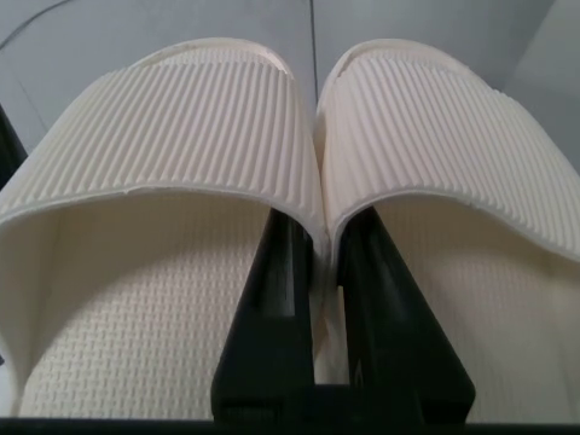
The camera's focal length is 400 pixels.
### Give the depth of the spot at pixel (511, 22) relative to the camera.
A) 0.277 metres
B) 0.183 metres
A) 0.277 metres

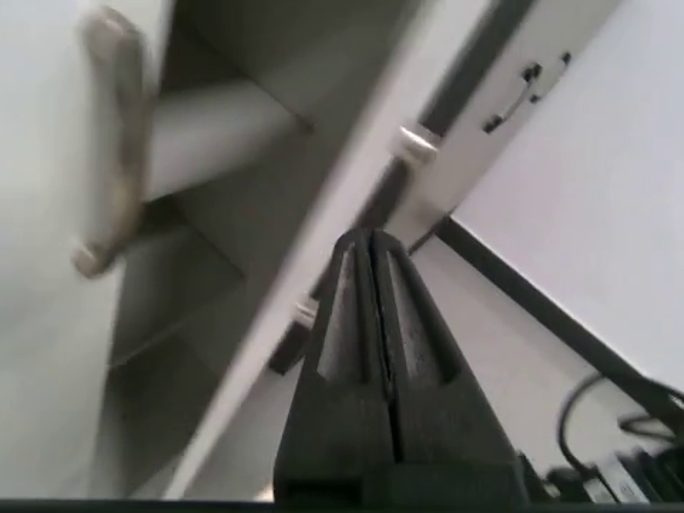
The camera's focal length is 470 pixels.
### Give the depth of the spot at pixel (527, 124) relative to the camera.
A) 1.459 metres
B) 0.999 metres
B) 0.999 metres

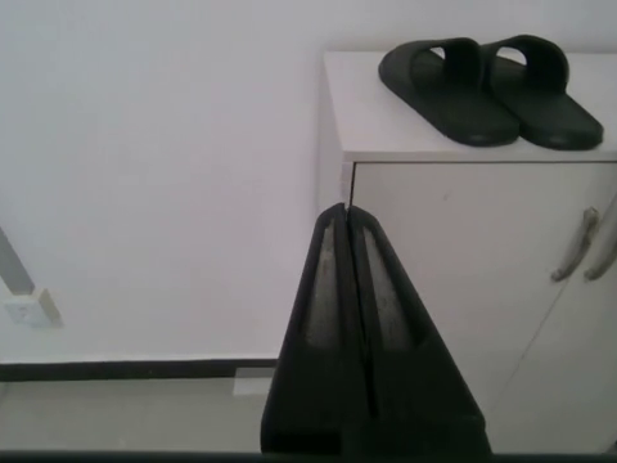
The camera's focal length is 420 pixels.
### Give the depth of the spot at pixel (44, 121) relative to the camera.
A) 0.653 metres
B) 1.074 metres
A) 0.653 metres

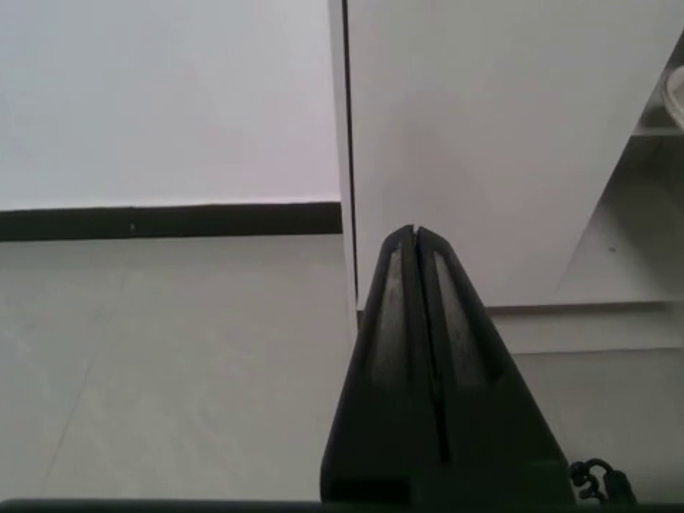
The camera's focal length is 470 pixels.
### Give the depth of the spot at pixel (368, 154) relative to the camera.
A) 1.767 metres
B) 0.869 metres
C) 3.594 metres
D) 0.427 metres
D) 0.427 metres

